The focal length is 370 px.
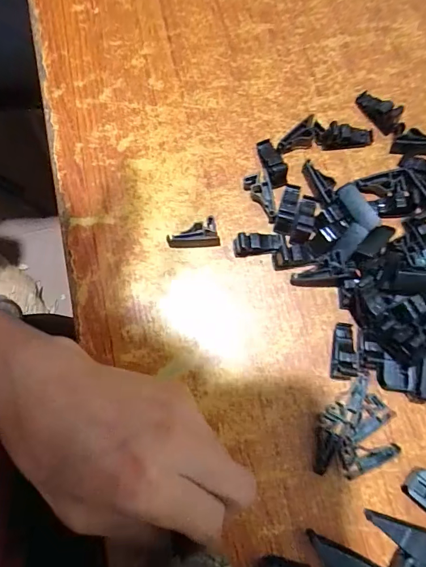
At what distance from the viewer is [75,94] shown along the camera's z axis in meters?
0.24

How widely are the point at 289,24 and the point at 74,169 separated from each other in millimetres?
173

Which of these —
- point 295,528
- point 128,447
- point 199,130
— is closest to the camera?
point 128,447

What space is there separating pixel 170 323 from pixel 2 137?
1.935ft

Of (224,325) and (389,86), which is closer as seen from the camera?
(224,325)

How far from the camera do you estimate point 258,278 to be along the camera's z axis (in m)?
0.22

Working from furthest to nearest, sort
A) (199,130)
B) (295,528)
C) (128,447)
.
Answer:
(199,130) > (295,528) > (128,447)

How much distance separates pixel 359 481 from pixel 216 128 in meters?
0.22

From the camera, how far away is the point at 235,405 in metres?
0.20

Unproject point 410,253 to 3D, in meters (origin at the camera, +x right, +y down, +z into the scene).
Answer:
(0.108, -0.016, 0.203)

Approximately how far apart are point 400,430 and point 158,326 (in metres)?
0.14

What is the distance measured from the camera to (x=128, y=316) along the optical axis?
21.6 cm

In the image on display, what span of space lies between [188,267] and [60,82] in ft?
0.50

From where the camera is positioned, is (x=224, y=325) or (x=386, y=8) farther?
(x=386, y=8)

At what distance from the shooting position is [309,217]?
0.21m

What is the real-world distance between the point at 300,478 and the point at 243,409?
45 mm

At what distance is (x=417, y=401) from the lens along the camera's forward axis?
0.20 metres

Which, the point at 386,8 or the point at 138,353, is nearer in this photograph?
the point at 138,353

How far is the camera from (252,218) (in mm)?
226

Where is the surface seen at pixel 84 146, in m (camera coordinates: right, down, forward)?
(-0.083, -0.088, 0.238)

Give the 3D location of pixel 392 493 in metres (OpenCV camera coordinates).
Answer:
(0.093, 0.109, 0.193)

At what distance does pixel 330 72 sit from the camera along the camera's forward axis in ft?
0.79

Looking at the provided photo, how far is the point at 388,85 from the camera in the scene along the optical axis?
0.24m
